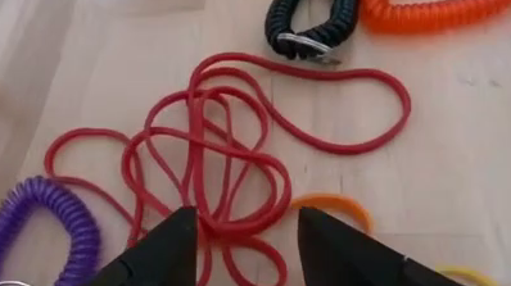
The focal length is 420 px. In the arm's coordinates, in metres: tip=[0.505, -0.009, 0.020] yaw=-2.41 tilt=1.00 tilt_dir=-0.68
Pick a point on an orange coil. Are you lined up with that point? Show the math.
Orange coil: at (398, 18)
Spot straight below the gripper: (261, 255)
Offset right in the image ≈ 0.059 m
Offset up in the image ≈ 0.084 m
Image right, in the arm's axes = (cos(yaw), sin(yaw)) = (cos(-2.41), sin(-2.41)) = (-0.744, -0.668)
Image up, in the arm's axes = (-sin(yaw), cos(yaw)) = (0.668, -0.744)
Move = offset right × image right + offset up × image up = 0.059 × (-0.744, -0.668) + 0.084 × (0.668, -0.744) = (0.012, -0.102) m
Target = tip + move = (0.505, -0.009) + (0.012, -0.102) = (0.517, -0.111) m
Distance to move = √(0.012² + (-0.102)²) = 0.103 m
Lined up (within 0.02 m)? 0.103 ≥ 0.02, so no
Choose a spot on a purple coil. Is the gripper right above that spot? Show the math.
Purple coil: at (36, 191)
Spot straight below the gripper: (261, 255)
Offset right in the image ≈ -0.078 m
Offset up in the image ≈ 0.028 m
Image right, in the arm's axes = (cos(yaw), sin(yaw)) = (cos(-2.41), sin(-2.41)) = (-0.744, -0.668)
Image up, in the arm's axes = (-sin(yaw), cos(yaw)) = (0.668, -0.744)
Move = offset right × image right + offset up × image up = -0.078 × (-0.744, -0.668) + 0.028 × (0.668, -0.744) = (0.077, 0.031) m
Target = tip + move = (0.505, -0.009) + (0.077, 0.031) = (0.582, 0.022) m
Distance to move = √(0.077² + 0.031²) = 0.083 m
Lined up (within 0.02 m)? 0.083 ≥ 0.02, so no
